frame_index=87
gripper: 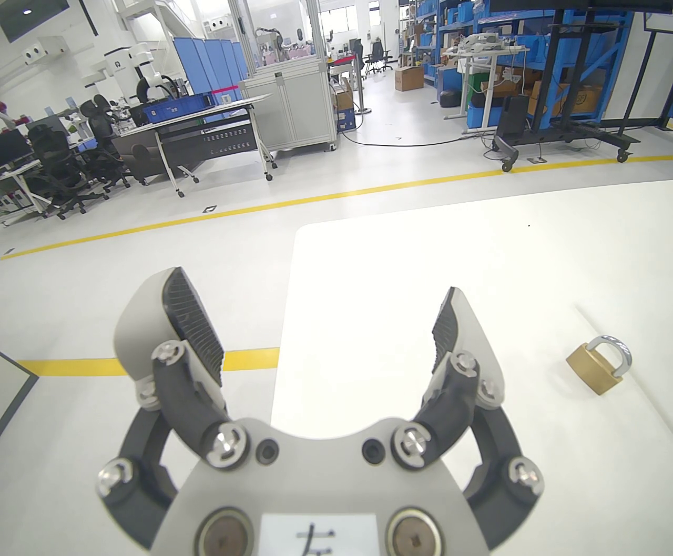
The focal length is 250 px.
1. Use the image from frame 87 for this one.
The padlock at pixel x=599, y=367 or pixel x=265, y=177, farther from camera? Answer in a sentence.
Pixel x=265, y=177, it's more distant.
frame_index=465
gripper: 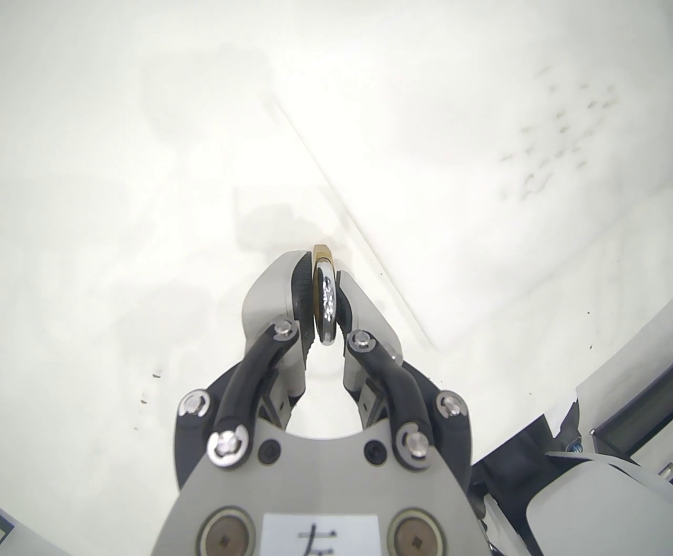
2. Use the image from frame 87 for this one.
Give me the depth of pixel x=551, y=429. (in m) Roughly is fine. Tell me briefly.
0.2 metres from the camera.
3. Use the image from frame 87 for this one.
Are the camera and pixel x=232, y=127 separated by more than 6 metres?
no
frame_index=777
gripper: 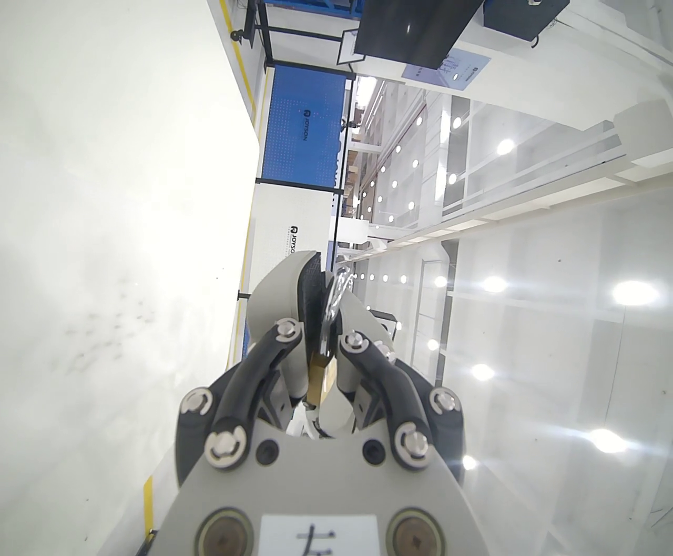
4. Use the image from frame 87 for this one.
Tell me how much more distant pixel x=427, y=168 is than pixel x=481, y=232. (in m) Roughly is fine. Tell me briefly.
Estimated 1.8 metres.
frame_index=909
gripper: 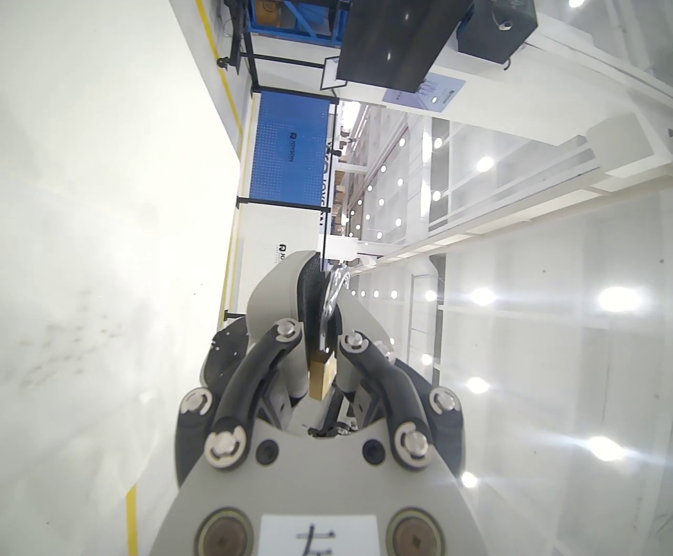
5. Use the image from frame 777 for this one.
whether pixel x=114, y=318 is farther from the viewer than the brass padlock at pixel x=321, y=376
yes
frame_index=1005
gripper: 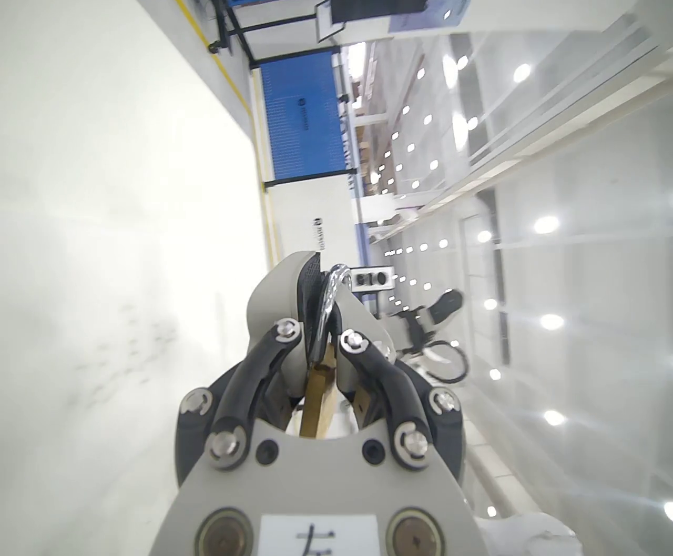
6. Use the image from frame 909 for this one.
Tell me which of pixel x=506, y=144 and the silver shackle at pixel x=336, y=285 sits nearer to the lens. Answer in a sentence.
The silver shackle at pixel x=336, y=285 is nearer.
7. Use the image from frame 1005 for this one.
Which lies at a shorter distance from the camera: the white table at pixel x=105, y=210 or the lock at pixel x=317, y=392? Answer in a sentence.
The lock sits closer.
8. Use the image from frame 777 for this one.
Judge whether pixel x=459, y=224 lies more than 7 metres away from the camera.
no
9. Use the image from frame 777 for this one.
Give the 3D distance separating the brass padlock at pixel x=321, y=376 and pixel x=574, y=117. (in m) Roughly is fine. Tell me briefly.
Straight line: 4.8 metres.
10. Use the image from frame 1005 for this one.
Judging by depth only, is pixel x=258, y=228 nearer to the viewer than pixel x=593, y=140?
yes
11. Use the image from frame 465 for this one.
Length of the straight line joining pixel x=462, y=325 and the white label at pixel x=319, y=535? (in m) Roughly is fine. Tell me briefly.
About 0.2 metres apart.
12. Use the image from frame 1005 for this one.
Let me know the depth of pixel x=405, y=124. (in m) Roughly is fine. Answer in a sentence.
It's about 5.8 metres away.
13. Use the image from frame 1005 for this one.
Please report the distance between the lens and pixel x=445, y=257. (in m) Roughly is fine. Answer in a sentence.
It's roughly 5.9 metres from the lens.
